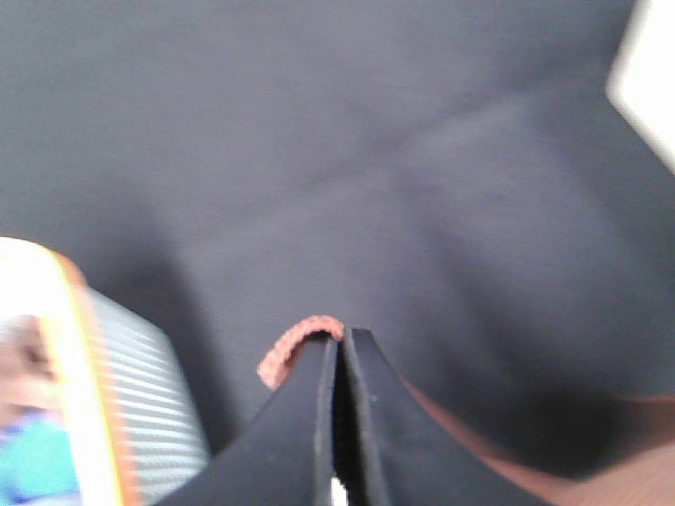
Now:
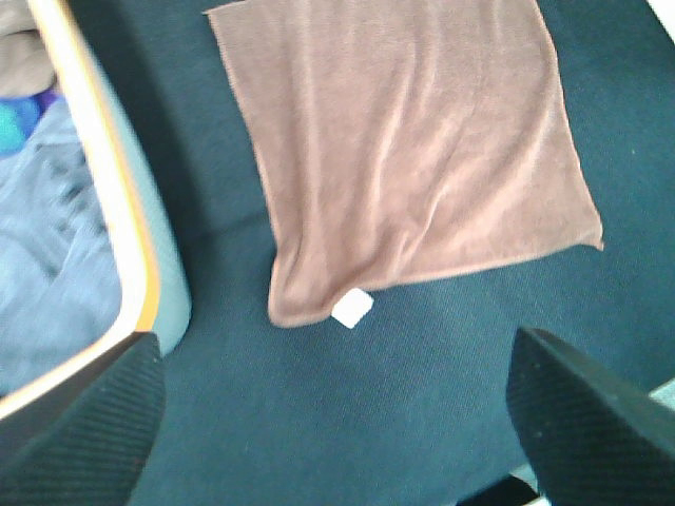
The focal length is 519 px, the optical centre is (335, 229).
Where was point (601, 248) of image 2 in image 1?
out of view
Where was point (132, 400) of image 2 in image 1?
on the gripper
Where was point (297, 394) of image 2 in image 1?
out of view
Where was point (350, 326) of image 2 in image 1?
out of view
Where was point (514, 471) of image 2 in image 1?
out of view
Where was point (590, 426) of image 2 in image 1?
on the gripper
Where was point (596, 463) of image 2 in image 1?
on the gripper
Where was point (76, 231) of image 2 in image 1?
out of view
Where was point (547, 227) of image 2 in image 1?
out of view
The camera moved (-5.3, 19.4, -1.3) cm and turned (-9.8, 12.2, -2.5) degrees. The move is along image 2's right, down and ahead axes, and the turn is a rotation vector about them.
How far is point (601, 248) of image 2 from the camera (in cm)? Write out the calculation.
Same point in image 1: out of view, so can't triangulate
Depth by eye: about 48.5 cm
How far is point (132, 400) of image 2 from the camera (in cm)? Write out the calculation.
Same point in image 1: it moves with the camera, so can't triangulate
Depth by eye: about 10.1 cm
